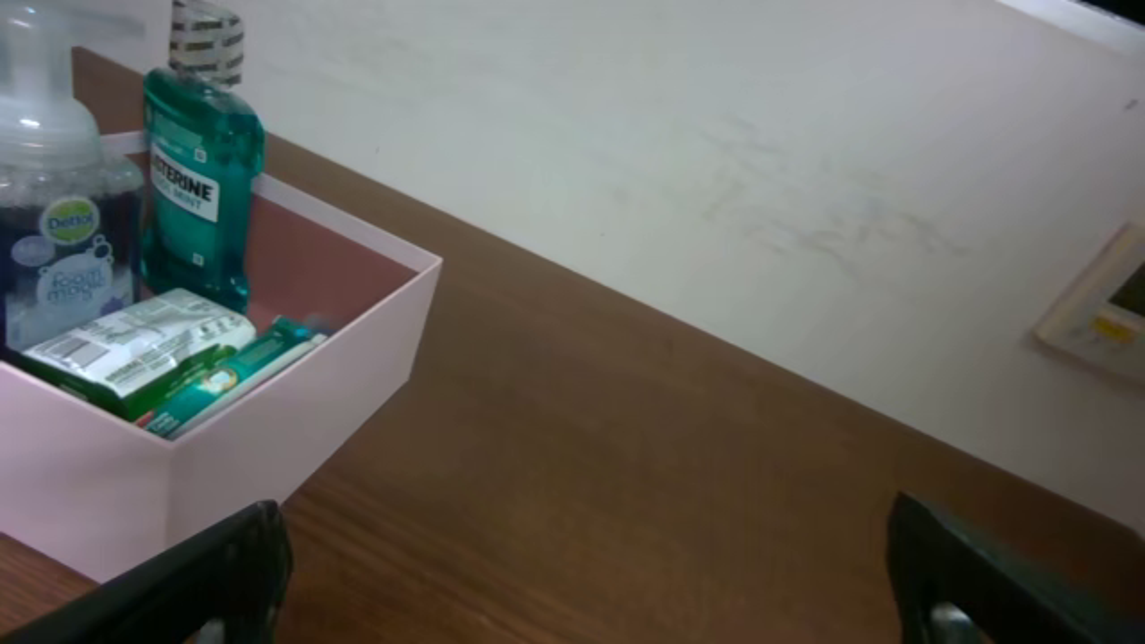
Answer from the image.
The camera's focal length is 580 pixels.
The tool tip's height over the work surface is 172 mm.
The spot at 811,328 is 53 mm above the work surface.
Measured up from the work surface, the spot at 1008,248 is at 202 mm.
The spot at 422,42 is 156 mm above the work surface.
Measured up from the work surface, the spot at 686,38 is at 253 mm.
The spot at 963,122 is 280 mm above the work surface.
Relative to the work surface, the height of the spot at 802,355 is 22 mm.
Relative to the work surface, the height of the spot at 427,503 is 0 mm.
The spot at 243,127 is 129 mm above the work surface.
